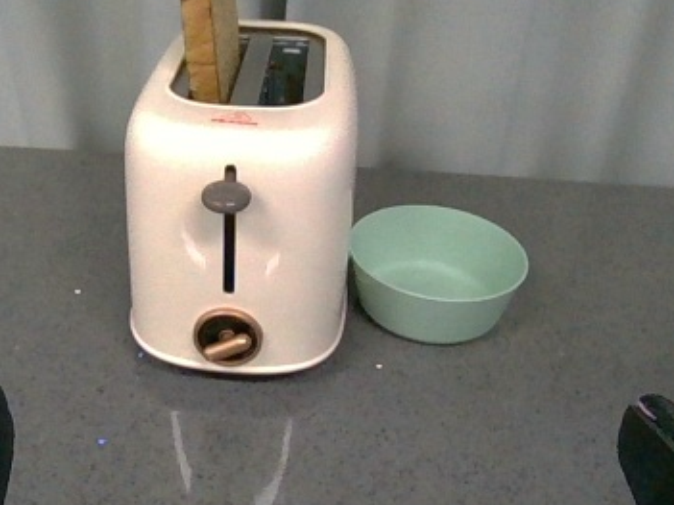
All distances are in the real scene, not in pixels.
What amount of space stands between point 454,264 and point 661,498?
49.0 centimetres

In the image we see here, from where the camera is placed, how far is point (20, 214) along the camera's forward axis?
62.1cm

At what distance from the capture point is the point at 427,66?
70.3cm

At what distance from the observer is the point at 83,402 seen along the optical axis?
17.12 inches

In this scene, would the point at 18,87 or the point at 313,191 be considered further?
the point at 18,87

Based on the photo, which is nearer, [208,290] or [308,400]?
[208,290]

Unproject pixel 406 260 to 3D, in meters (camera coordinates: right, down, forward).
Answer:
(0.050, 0.006, 0.588)

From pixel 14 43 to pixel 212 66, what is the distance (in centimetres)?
33.1

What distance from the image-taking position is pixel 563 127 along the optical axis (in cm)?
74.3

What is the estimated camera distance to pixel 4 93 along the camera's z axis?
2.262 feet

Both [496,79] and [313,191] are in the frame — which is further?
[496,79]

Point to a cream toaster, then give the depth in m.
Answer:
[242, 210], 0.371 m

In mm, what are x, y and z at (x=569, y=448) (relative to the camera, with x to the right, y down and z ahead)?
(129, 110, 446)

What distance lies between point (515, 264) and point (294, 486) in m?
0.227

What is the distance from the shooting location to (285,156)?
38.1cm

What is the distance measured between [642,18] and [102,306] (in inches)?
20.14

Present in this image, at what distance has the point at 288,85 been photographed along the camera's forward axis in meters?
0.480

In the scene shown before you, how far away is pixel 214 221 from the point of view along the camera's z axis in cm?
39.2
